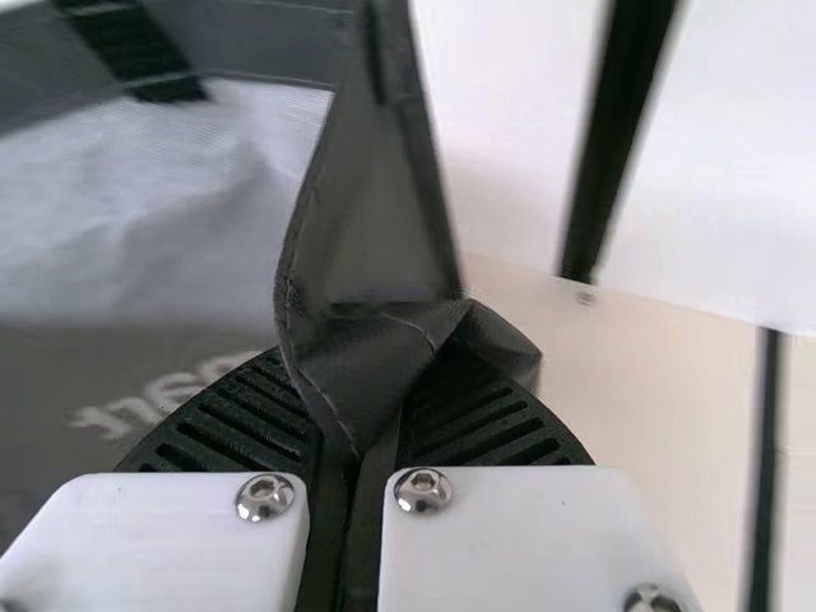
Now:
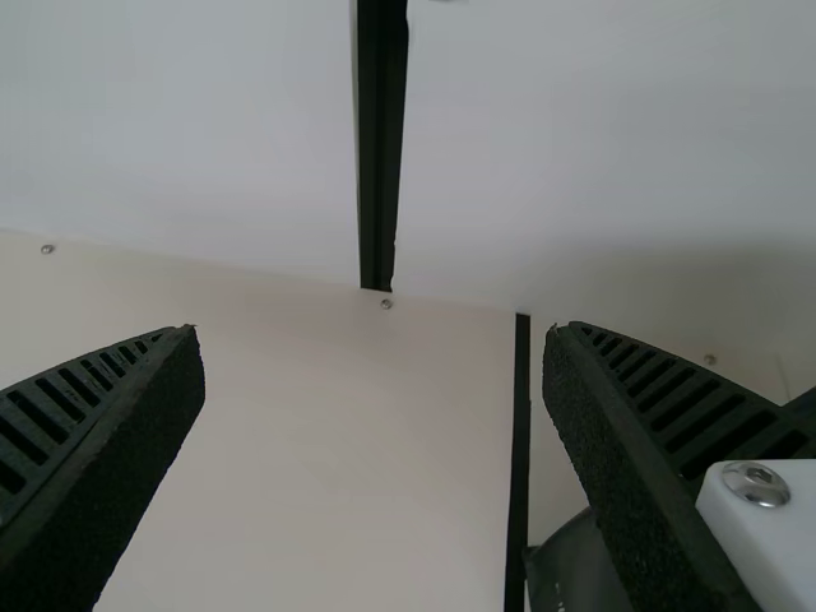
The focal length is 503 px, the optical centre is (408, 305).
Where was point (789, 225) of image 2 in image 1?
out of view
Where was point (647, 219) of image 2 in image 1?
out of view
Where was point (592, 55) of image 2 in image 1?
out of view
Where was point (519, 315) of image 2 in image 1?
[765, 330]
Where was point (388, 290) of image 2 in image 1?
[588, 282]
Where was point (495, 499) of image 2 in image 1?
[718, 573]
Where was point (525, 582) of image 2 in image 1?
out of view
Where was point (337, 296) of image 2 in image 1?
[526, 283]
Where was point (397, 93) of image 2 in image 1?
[662, 25]
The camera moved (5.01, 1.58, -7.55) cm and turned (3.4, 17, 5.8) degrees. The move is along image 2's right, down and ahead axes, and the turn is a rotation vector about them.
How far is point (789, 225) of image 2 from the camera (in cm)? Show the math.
In image 1: out of view, so can't triangulate
Depth by eye ≈ 45.3 cm
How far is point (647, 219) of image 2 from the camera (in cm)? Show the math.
In image 1: out of view, so can't triangulate
Depth by eye ≈ 47.4 cm
